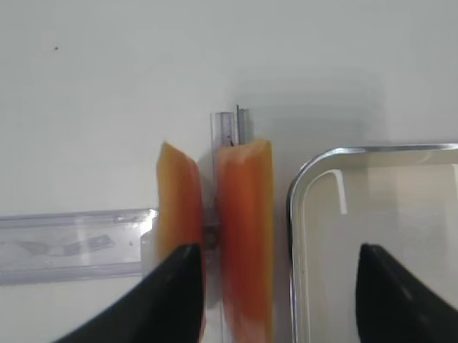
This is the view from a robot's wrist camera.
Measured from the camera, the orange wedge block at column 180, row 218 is 0.139 meters away.
